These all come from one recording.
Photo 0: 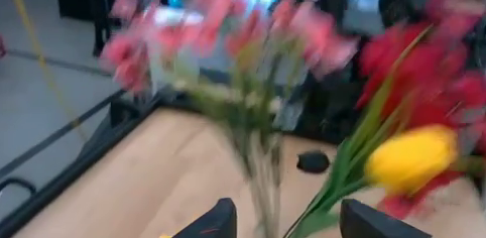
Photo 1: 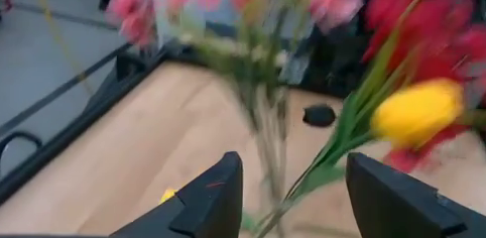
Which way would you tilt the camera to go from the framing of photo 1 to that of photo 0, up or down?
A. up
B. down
A
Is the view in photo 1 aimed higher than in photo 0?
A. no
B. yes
A
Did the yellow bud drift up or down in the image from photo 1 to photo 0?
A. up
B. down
B
